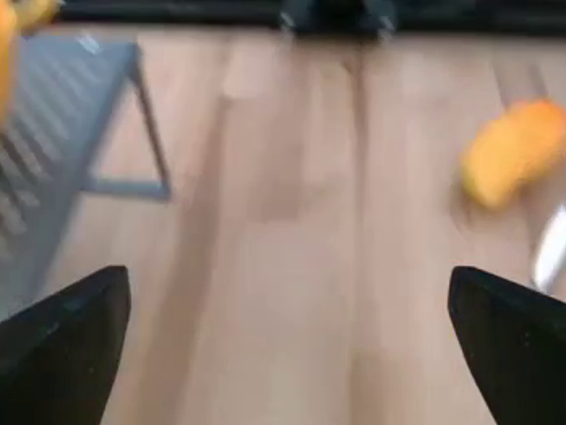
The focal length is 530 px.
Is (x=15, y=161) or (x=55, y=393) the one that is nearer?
(x=55, y=393)

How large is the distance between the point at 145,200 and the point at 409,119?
10.28 inches

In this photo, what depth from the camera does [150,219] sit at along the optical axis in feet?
1.44

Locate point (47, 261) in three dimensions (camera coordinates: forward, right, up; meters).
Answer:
(0.238, -0.110, -0.023)

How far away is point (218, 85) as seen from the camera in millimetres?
545

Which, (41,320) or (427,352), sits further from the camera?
(427,352)

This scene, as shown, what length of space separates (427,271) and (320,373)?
0.384 ft

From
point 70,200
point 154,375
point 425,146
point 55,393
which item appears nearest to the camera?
point 55,393

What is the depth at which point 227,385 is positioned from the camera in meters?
0.35

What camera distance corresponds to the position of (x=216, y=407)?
34.4cm

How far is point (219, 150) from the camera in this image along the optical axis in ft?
1.60

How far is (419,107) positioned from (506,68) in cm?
11.6

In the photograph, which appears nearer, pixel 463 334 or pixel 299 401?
pixel 463 334

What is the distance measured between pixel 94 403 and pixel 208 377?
28.2cm

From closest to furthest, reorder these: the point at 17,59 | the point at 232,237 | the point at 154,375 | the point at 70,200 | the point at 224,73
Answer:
the point at 70,200 → the point at 17,59 → the point at 154,375 → the point at 232,237 → the point at 224,73

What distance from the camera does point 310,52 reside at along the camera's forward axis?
57.6cm

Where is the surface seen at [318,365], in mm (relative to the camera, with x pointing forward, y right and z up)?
(363, 24, -105)

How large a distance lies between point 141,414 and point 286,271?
0.477 ft

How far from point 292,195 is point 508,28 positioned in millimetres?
329

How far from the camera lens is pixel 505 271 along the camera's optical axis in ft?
1.34

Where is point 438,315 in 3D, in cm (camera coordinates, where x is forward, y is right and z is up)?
(38.8, 11.1, -7.4)

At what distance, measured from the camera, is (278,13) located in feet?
1.95

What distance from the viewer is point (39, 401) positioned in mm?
69
